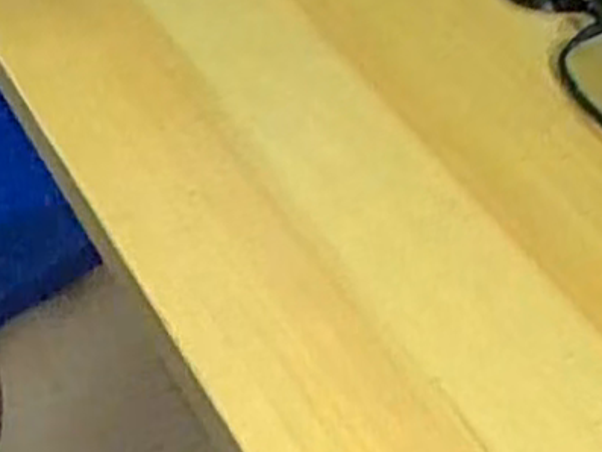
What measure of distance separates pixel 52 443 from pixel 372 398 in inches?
25.05

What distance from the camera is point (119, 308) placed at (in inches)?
35.36

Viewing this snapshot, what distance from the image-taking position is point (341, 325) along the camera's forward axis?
0.281 metres

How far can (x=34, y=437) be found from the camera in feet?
2.813

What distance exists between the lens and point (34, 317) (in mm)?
901

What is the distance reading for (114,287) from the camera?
36.06 inches

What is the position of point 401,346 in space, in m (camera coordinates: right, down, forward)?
(0.025, 0.031, 0.278)

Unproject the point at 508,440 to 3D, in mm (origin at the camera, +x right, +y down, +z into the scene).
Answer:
(49, 51, 261)

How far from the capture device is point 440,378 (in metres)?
0.272

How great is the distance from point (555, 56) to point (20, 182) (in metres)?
0.634

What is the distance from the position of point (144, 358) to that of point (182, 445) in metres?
0.094

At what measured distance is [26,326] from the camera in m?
0.904

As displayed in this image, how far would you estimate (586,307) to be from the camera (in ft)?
0.956

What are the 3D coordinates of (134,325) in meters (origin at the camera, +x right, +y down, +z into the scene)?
(-0.140, 0.083, 0.887)

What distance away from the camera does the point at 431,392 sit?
0.881ft

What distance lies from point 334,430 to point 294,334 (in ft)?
0.098
